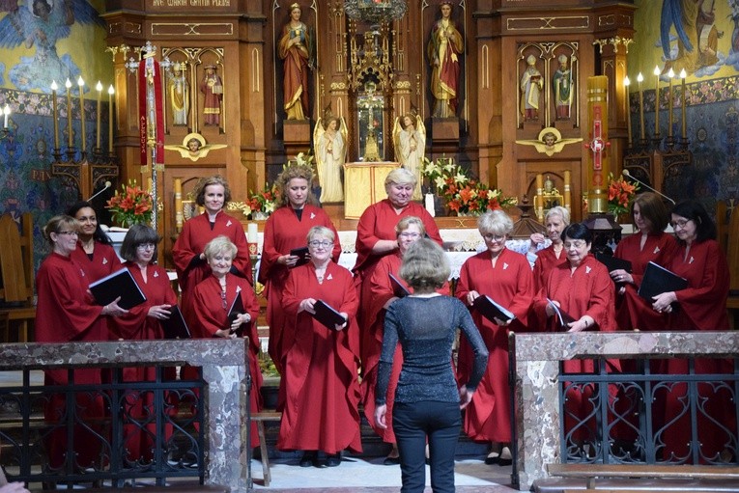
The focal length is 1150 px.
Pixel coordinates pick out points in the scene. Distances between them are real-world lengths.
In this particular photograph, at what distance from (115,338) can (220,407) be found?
1.17m

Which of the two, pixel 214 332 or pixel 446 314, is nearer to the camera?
pixel 446 314

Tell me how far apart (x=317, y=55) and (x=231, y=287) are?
20.2 ft

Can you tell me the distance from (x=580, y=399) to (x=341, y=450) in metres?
1.40

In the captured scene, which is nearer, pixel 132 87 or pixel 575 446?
pixel 575 446

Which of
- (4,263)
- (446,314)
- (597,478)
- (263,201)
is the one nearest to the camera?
(446,314)

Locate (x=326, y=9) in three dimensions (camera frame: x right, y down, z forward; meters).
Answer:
(-0.46, -2.56, 12.39)

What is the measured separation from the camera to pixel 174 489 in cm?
549

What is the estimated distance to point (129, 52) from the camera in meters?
12.0

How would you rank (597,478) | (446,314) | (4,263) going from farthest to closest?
(4,263) > (597,478) > (446,314)

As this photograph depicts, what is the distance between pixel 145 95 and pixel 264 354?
2273 mm

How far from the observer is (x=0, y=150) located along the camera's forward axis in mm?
11133

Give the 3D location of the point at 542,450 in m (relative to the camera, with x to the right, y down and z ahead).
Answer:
(0.89, 1.05, 5.89)

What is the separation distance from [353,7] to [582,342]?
4.87 m

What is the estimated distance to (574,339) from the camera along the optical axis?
19.0 feet

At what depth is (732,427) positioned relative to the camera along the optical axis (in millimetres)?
6344

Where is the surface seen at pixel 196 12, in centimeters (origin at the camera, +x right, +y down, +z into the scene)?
(-182, -247, 1206)

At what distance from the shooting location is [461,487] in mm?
6066

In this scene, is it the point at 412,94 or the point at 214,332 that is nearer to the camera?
the point at 214,332

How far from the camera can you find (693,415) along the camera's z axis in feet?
18.9

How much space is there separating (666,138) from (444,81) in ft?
7.87

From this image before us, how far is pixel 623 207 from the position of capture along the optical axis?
1062 centimetres

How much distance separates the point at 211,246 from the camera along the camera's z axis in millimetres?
6520
